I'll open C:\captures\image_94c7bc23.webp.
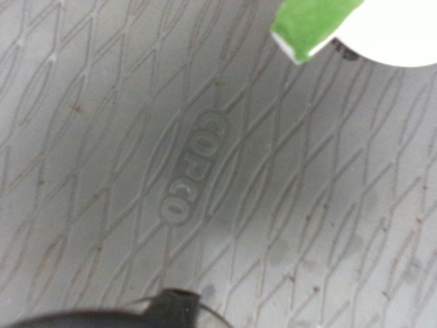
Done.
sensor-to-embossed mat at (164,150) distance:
12 cm
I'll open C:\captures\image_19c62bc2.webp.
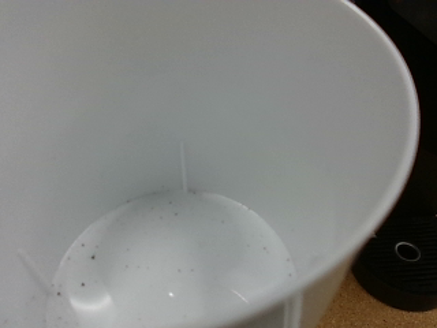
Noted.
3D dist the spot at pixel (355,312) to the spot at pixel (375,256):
7 cm
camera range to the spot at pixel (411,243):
48 cm
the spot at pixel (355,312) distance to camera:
44 cm
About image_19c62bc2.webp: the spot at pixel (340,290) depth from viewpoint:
46 cm
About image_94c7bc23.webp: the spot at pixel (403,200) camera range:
13 cm
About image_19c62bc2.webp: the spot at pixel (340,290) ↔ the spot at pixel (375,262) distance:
5 cm
